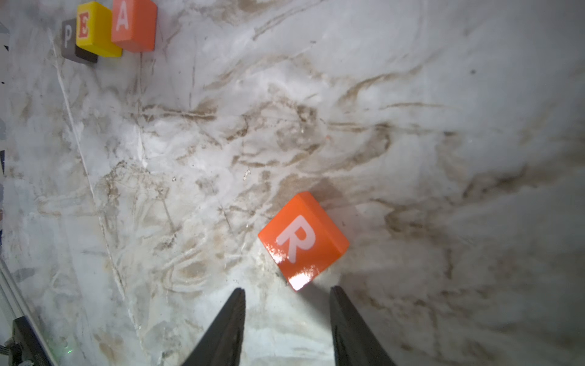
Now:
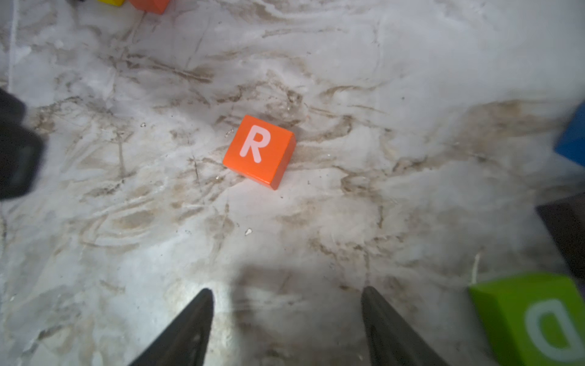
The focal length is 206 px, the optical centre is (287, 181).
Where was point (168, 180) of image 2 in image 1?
[207, 231]
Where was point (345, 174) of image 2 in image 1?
[390, 209]
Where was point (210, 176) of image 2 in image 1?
[241, 225]
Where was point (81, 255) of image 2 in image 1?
[167, 299]
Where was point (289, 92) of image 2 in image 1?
[299, 109]
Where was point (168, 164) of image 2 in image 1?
[203, 215]
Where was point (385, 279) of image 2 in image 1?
[463, 343]
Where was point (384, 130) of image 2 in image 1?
[443, 135]
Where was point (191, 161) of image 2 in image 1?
[220, 211]
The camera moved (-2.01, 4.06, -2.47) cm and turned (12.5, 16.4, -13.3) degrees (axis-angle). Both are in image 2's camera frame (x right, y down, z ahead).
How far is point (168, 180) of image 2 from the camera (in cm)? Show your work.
In image 1: (207, 231)
Lens distortion: small
Without the rotation = (207, 231) rotated by (-12.5, -16.4, 13.3) degrees = (99, 263)
Disparity in y = 263 − 180 = 83 px
Pixels from centre = 263 − 181 = 82 px
Depth = (focal length × move down − pixels from centre × move ahead) / disparity = (206 × 4.06 − 82 × (-2.47)) / 83 = (836.36 − (-202.54)) / 83 = 1038.9 / 83 = 12.5 cm
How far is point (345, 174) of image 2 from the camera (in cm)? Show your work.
In image 1: (390, 209)
Lens distortion: small
Without the rotation = (390, 209) rotated by (-12.5, -16.4, 13.3) degrees = (315, 268)
Disparity in y = 268 − 174 = 94 px
Pixels from centre = 268 − 181 = 87 px
Depth = (focal length × move down − pixels from centre × move ahead) / disparity = (206 × 4.06 − 87 × (-2.47)) / 94 = (836.36 − (-214.89)) / 94 = 1051.25 / 94 = 11.2 cm
